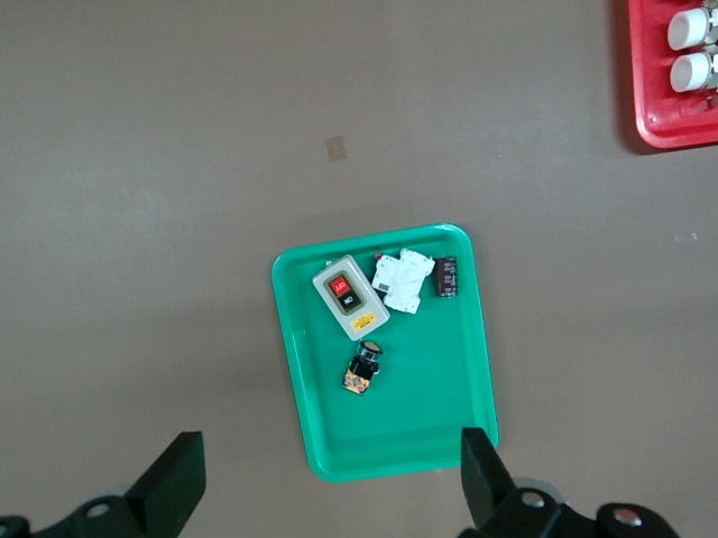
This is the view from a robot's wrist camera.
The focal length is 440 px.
I need the width of the tray at (432, 391). [centimetres] Reply in plain English.
Answer:
Side to side, the width of the tray at (432, 391) is about 26.5 cm.
How far does the camera sit from the yellow label at (365, 319) in centimetres? Reply in plain English.
Answer:
The depth of the yellow label at (365, 319) is 54.9 cm.
